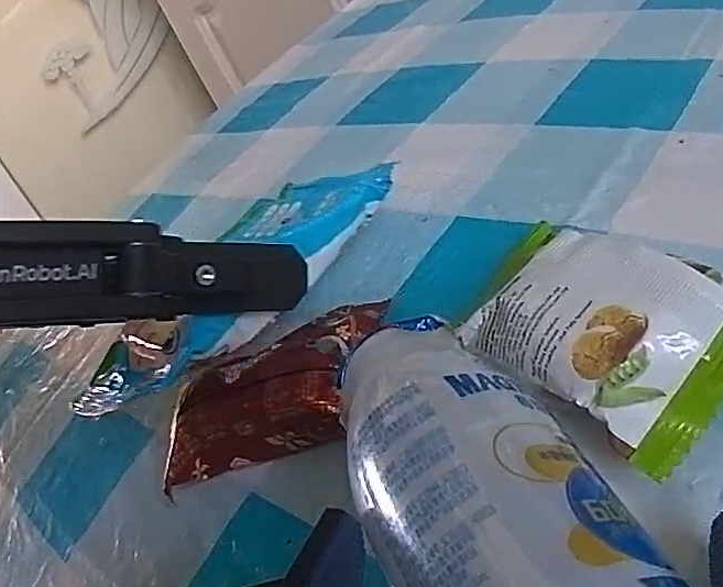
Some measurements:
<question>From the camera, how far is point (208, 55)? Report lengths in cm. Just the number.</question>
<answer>84.0</answer>
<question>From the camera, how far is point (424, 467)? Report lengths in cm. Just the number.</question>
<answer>10.8</answer>
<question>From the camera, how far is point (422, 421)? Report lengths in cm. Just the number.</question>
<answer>11.4</answer>
